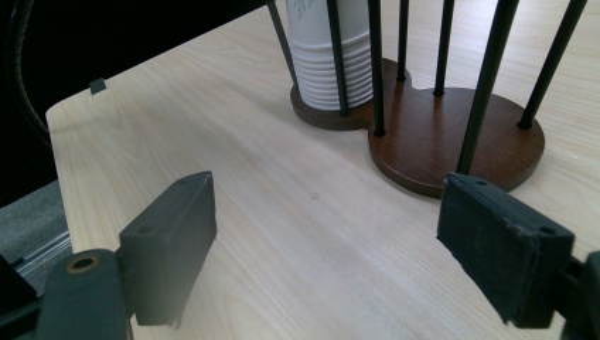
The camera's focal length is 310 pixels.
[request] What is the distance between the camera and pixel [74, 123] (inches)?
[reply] Around 14.4 inches.
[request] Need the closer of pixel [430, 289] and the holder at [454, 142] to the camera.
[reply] Going with pixel [430, 289].
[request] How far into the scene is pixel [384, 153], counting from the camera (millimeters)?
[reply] 206 millimeters or so.
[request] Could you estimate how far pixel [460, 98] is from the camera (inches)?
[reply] Looks like 9.0 inches.
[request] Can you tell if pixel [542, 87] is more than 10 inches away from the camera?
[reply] No
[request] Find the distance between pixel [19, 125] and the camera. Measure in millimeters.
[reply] The depth is 1169 millimeters.
